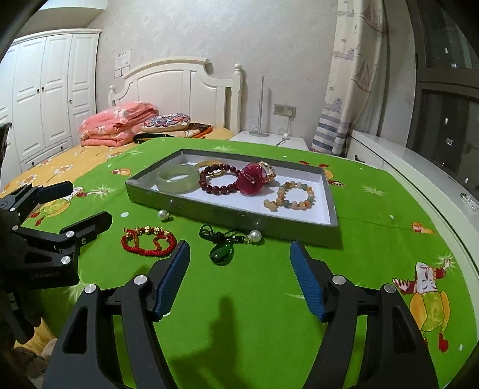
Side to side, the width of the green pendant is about 0.9 in.
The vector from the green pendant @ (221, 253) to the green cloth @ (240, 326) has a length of 3.0 in.
